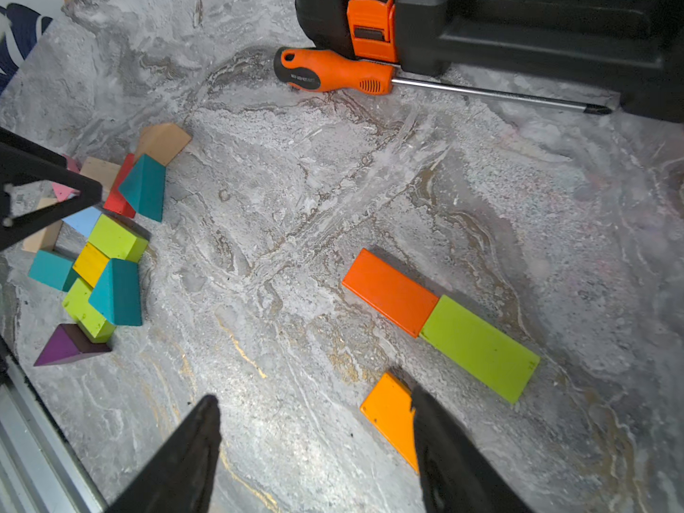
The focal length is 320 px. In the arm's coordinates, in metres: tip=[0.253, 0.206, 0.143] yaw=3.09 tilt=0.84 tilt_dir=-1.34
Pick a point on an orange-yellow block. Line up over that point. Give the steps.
Orange-yellow block: at (387, 409)
Going straight down, the gripper lands at: (376, 379)
Error right in the image ~ 0.008 m
Error up in the image ~ -0.015 m
Image right, in the arm's axes = (cos(yaw), sin(yaw)) = (cos(3.09), sin(3.09)) = (-0.999, 0.052)
Image up, in the arm's axes = (-sin(yaw), cos(yaw)) = (-0.052, -0.999)
Move = error right * image right + error up * image up = 0.008 * (-0.999, 0.052) + (-0.015) * (-0.052, -0.999) = (-0.007, 0.015) m
New position = tip + move = (0.253, 0.206) + (-0.007, 0.015) = (0.246, 0.221) m
Length of the move = sqrt((-0.007)**2 + 0.015**2) = 0.017 m
Lined up before moving (within 0.02 m)? 0.017 < 0.02, so yes
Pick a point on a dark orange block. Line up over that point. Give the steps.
Dark orange block: at (403, 301)
Going straight down, the gripper lands at: (376, 379)
Error right in the image ~ 0.023 m
Error up in the image ~ 0.047 m
Image right, in the arm's axes = (cos(yaw), sin(yaw)) = (cos(3.09), sin(3.09)) = (-0.999, 0.052)
Image up, in the arm's axes = (-sin(yaw), cos(yaw)) = (-0.052, -0.999)
Move = error right * image right + error up * image up = 0.023 * (-0.999, 0.052) + 0.047 * (-0.052, -0.999) = (-0.025, -0.046) m
New position = tip + move = (0.253, 0.206) + (-0.025, -0.046) = (0.228, 0.160) m
Length of the move = sqrt((-0.025)**2 + (-0.046)**2) = 0.052 m
Lined up before moving (within 0.02 m)? 0.052 >= 0.02, so no
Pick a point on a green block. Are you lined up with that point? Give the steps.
Green block: at (491, 356)
Going straight down, the gripper lands at: (376, 379)
Error right in the image ~ 0.070 m
Error up in the image ~ 0.016 m
Image right, in the arm's axes = (cos(yaw), sin(yaw)) = (cos(3.09), sin(3.09)) = (-0.999, 0.052)
Image up, in the arm's axes = (-sin(yaw), cos(yaw)) = (-0.052, -0.999)
Move = error right * image right + error up * image up = 0.070 * (-0.999, 0.052) + 0.016 * (-0.052, -0.999) = (-0.071, -0.012) m
New position = tip + move = (0.253, 0.206) + (-0.071, -0.012) = (0.182, 0.194) m
Length of the move = sqrt((-0.071)**2 + (-0.012)**2) = 0.072 m
Lined up (within 0.02 m)? 0.072 >= 0.02, so no
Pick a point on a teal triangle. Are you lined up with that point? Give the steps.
Teal triangle: at (116, 291)
Going straight down, the gripper lands at: (376, 379)
Error right in the image ~ -0.221 m
Error up in the image ~ 0.061 m
Image right, in the arm's axes = (cos(yaw), sin(yaw)) = (cos(3.09), sin(3.09)) = (-0.999, 0.052)
Image up, in the arm's axes = (-sin(yaw), cos(yaw)) = (-0.052, -0.999)
Move = error right * image right + error up * image up = -0.221 * (-0.999, 0.052) + 0.061 * (-0.052, -0.999) = (0.218, -0.072) m
New position = tip + move = (0.253, 0.206) + (0.218, -0.072) = (0.471, 0.134) m
Length of the move = sqrt(0.218**2 + (-0.072)**2) = 0.230 m
Lined up (within 0.02 m)? 0.230 >= 0.02, so no
